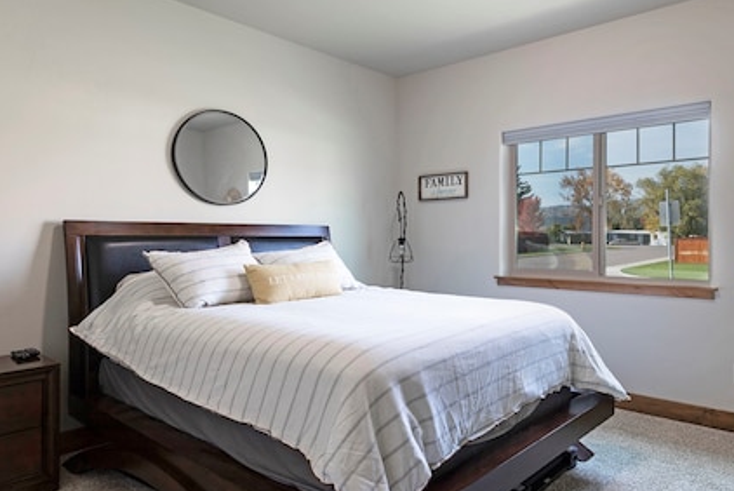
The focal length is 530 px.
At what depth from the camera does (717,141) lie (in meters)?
2.90

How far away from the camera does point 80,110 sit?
9.97 feet

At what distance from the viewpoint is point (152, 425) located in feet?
7.99

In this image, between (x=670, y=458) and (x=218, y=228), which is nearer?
(x=670, y=458)

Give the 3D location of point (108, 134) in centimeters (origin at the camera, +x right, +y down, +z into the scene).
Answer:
(-143, -63, 315)

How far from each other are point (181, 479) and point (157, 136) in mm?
1996

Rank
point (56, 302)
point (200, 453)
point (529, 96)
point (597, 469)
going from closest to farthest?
point (200, 453) < point (597, 469) < point (56, 302) < point (529, 96)

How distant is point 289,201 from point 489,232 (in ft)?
5.04

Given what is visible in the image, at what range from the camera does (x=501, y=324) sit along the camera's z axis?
2189 millimetres

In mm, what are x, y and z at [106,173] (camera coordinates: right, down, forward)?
(-1435, -417, 3156)

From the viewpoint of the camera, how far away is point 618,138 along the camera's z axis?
3.41 meters

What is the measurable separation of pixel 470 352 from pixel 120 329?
164 centimetres

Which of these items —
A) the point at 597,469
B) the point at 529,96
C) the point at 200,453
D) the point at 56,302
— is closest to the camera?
the point at 200,453

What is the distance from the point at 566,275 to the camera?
3730mm

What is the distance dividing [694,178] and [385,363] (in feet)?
8.38

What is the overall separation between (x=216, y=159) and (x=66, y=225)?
3.17 feet

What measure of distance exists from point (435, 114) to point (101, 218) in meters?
2.60

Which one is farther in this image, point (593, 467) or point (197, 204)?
point (197, 204)

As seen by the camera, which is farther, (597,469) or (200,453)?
(597,469)

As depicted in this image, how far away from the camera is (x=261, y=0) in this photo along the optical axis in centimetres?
327

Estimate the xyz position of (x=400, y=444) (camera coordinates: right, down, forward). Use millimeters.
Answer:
(108, 573, 1606)

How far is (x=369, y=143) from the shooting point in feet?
15.0

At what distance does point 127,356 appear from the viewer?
252cm
